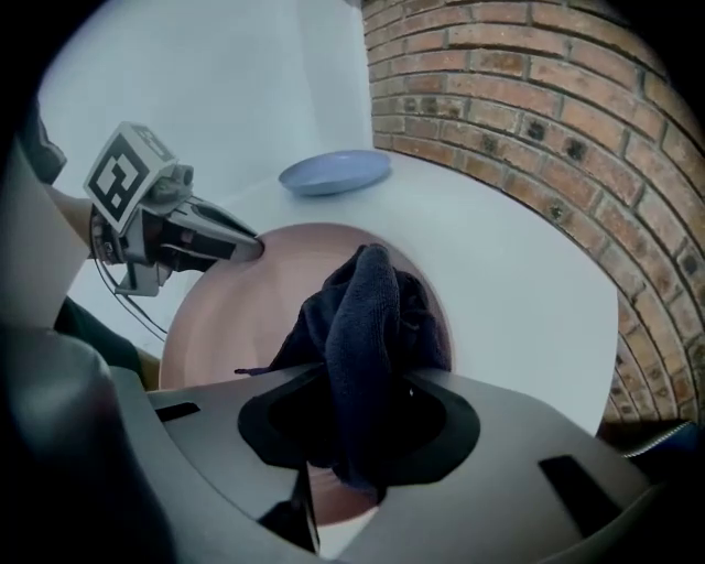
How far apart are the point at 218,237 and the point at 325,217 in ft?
0.531

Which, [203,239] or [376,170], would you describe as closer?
[203,239]

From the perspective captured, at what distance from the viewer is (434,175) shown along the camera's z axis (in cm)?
33.3

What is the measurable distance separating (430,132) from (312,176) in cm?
33.6

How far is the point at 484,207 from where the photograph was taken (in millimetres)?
244

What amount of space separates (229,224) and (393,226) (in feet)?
0.692

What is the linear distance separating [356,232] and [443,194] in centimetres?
22.8

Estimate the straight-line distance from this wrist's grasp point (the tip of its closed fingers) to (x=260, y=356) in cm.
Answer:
9.2

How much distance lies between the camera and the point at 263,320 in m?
0.157

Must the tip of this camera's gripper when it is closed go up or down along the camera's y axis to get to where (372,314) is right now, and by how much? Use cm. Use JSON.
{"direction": "up", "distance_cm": 3.4}

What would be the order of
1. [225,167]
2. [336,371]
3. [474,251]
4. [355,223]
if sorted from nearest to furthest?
[336,371] < [474,251] < [355,223] < [225,167]

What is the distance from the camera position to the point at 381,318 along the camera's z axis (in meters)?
0.089

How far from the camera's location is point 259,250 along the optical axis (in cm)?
17.0

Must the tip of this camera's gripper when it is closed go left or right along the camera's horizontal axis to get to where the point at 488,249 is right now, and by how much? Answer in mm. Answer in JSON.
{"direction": "right", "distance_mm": 180}

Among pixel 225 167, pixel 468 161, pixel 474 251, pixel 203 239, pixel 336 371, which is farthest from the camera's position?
pixel 225 167

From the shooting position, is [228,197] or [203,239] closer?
[203,239]

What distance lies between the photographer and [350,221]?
0.241 m

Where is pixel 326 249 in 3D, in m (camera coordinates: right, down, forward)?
(-0.034, -0.033, 0.181)

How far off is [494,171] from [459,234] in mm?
245

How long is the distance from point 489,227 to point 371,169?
0.941 ft

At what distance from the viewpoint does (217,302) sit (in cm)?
15.9

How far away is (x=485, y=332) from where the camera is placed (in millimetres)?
127

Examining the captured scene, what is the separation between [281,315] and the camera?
0.158 meters

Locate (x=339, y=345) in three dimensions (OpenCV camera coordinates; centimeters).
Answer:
(-0.9, 3.5, 8.4)

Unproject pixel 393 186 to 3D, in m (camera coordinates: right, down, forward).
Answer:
(0.073, -0.183, 0.302)

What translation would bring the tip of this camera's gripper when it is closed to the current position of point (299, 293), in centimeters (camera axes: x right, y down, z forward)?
(-5.4, -3.8, 6.3)
